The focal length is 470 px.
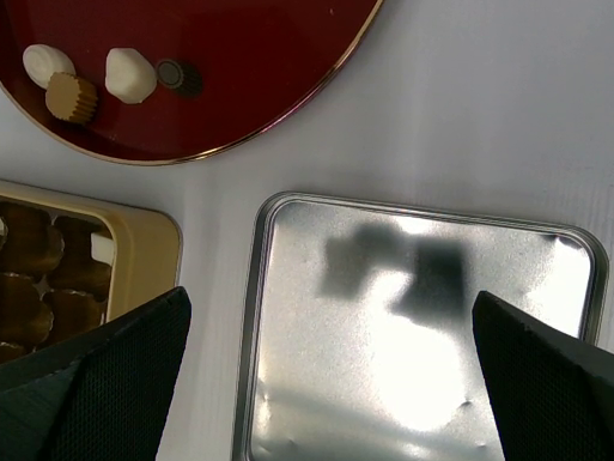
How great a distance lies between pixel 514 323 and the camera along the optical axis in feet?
0.370

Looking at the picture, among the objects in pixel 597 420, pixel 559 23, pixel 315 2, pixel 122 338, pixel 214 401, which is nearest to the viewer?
pixel 597 420

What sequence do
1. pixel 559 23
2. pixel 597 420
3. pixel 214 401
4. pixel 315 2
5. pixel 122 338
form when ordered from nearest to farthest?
1. pixel 597 420
2. pixel 122 338
3. pixel 559 23
4. pixel 315 2
5. pixel 214 401

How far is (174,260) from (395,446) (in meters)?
0.173

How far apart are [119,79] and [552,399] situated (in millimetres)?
287

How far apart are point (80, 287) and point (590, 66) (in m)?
0.296

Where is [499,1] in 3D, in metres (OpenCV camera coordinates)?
(0.099, -0.118, 0.237)

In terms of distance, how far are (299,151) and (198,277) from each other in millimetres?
102

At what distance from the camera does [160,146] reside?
0.981 feet

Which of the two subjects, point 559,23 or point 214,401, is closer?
point 559,23

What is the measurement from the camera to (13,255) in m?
0.285

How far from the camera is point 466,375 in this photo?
0.245 meters

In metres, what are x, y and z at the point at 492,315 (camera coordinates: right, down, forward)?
(0.053, 0.024, 0.129)

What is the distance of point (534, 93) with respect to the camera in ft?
0.763

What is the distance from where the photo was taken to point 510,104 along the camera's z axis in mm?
237

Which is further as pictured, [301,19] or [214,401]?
[214,401]

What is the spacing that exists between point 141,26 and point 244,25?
0.073 m

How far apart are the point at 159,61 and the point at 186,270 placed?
125mm

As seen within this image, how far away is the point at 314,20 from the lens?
264mm

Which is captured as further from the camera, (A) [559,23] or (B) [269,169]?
(B) [269,169]

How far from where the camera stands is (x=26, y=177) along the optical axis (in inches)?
13.48

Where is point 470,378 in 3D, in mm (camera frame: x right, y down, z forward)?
(88, 80, 244)

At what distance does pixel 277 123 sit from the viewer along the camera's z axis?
25.2cm
